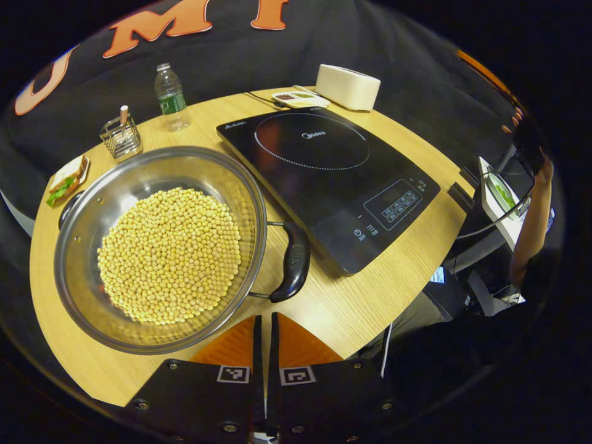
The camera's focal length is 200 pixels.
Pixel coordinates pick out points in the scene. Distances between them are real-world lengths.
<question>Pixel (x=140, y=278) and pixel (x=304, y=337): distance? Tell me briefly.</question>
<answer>roughly 18.6 cm</answer>
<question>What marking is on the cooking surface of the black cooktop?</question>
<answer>A dotted circular outline</answer>
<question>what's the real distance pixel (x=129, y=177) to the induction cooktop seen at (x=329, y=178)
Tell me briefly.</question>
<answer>It comes to 26.5 cm.</answer>
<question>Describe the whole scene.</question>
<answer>A wooden table holds a large metal pot filled with pale yellow beans, next to a black cooktop. A clear bottle, a small wire basket, a sandwich and a white toaster-like appliance sit around them. Two gripper fingers show at the bottom, and large orange letters stand out against the dark background.</answer>
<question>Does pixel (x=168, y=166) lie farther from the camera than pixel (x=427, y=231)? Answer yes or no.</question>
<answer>No</answer>
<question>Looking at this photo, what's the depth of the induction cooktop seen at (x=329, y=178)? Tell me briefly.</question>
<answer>Around 23.2 cm.</answer>
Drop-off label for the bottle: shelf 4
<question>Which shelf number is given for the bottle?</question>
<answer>Shelf 4</answer>
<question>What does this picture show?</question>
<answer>A gripper's view of a table with a pot of round yellow beans beside a black electric cooktop.</answer>
